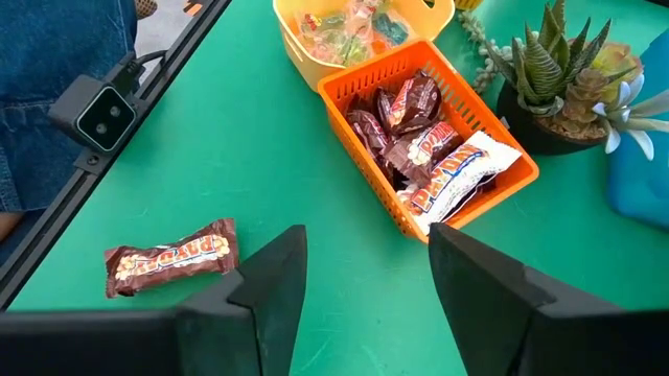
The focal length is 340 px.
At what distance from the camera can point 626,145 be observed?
303 mm

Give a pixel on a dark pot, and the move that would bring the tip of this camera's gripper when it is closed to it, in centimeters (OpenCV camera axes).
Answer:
[531, 127], offset (15.6, -6.8, 17.5)

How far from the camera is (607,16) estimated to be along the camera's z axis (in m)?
0.410

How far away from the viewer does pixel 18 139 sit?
0.314 m

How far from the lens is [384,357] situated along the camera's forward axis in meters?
0.253

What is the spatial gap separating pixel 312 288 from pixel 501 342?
0.212 metres

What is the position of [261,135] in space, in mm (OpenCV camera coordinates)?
(-67, -47, 314)

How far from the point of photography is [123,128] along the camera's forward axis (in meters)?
0.288

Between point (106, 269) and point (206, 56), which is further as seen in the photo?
point (206, 56)

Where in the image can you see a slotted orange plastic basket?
(370, 175)

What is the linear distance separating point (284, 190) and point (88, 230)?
0.524ft

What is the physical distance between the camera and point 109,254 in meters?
0.244

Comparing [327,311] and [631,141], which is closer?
[327,311]

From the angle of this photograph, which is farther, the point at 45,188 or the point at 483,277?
the point at 45,188

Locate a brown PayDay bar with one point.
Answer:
[170, 256]

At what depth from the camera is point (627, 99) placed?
250 millimetres

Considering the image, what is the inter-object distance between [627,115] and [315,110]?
0.243 m

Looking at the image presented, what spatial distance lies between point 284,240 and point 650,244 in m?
0.370

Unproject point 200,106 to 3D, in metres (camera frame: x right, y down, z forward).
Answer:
(-0.127, -0.076, 0.320)

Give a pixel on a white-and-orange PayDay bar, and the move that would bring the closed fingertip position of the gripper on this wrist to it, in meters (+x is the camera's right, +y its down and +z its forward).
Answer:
(459, 171), offset (0.084, -0.029, 0.147)

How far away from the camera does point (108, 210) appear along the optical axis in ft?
0.908
